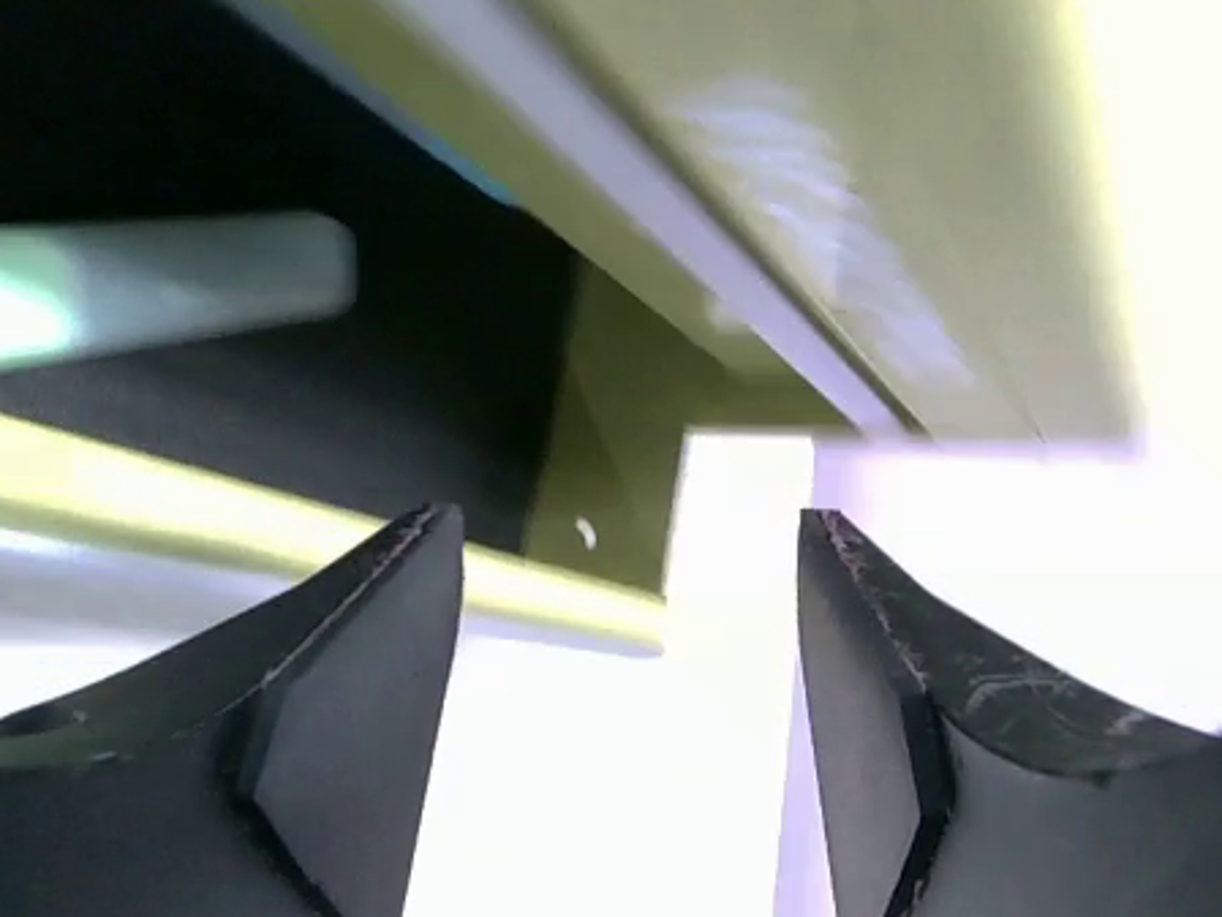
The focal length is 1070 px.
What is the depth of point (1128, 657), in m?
0.597
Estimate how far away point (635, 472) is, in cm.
34.2
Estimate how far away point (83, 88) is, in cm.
21.4
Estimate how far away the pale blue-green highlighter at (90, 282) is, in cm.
21.2
